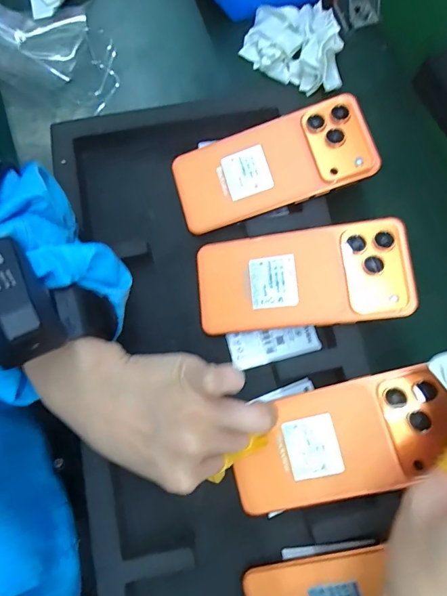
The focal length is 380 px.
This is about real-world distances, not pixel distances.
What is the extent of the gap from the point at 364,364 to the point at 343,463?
77 mm

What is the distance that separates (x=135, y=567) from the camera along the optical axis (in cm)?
26.2

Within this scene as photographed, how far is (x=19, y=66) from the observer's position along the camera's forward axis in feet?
1.214

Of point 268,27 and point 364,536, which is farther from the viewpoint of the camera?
point 268,27

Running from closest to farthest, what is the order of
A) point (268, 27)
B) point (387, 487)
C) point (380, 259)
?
point (387, 487)
point (380, 259)
point (268, 27)

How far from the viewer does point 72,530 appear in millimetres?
267

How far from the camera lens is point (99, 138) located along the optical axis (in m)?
0.336

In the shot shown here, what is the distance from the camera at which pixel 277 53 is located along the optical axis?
366 millimetres

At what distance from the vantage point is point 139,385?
223 millimetres

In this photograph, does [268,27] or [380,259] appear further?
[268,27]

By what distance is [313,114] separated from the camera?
0.316 meters

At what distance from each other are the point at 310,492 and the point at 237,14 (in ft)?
1.445

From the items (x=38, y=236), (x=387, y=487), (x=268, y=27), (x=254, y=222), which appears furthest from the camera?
(x=268, y=27)

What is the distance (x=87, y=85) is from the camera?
1.234 ft

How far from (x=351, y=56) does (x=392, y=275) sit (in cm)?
24.3

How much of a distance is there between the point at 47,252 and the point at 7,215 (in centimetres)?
3.2

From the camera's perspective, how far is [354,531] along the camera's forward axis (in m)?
0.267

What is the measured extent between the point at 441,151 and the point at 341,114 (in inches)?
4.58

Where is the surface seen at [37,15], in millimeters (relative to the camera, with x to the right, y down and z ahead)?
(-190, -289, 388)

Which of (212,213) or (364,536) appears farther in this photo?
(212,213)

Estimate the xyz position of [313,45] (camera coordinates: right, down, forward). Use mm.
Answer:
(86, -240, 360)

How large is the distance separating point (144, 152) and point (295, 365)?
0.750 ft

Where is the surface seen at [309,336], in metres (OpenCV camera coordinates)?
(0.072, 0.033, 0.317)
